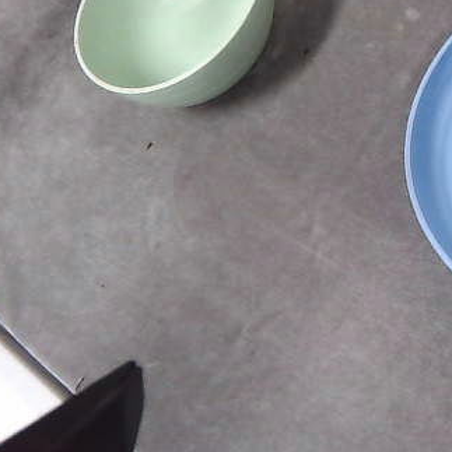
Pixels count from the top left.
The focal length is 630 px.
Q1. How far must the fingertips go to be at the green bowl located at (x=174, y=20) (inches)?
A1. Approximately 15.2 in.

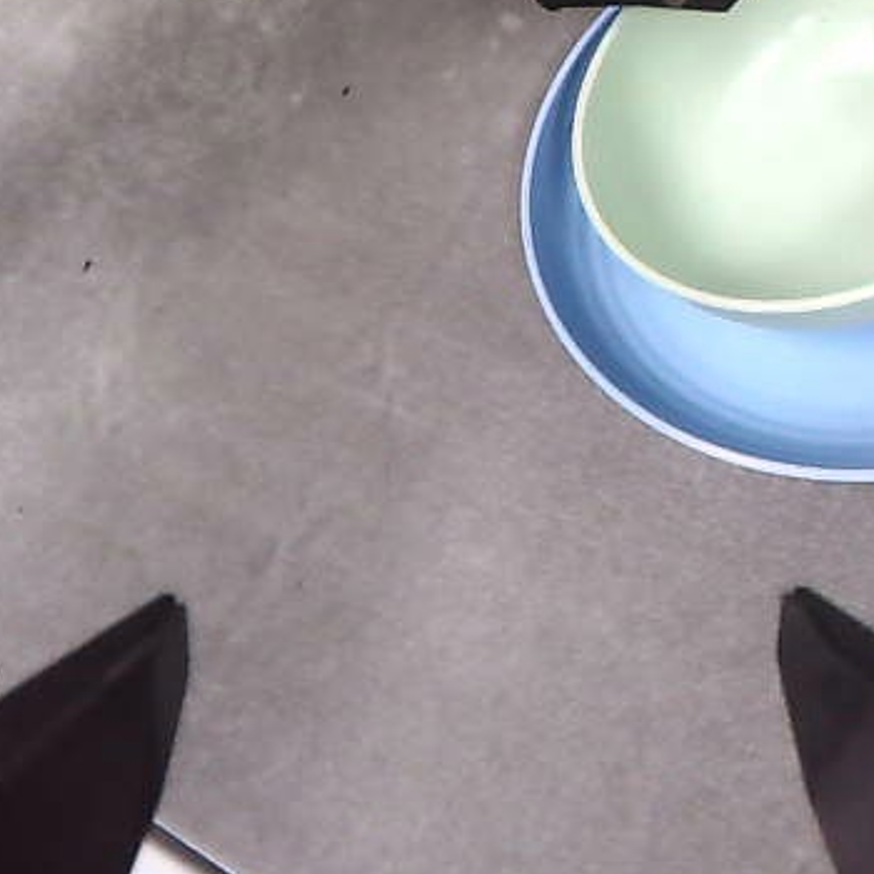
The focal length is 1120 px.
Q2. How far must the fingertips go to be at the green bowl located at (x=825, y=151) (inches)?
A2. Approximately 10.3 in.

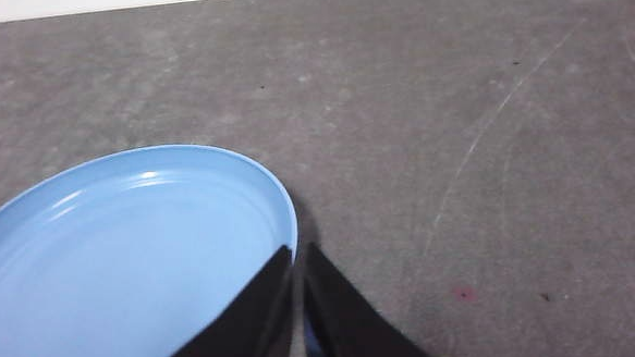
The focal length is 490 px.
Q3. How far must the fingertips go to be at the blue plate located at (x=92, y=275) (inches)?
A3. Approximately 8.2 in.

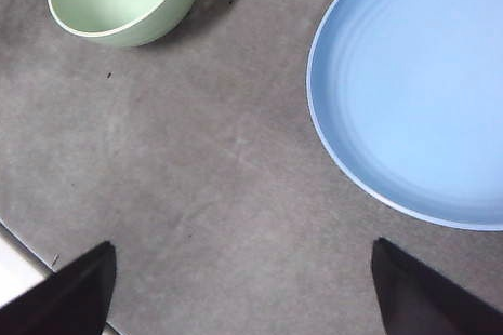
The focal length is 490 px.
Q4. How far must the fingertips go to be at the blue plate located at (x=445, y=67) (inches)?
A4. Approximately 9.6 in.

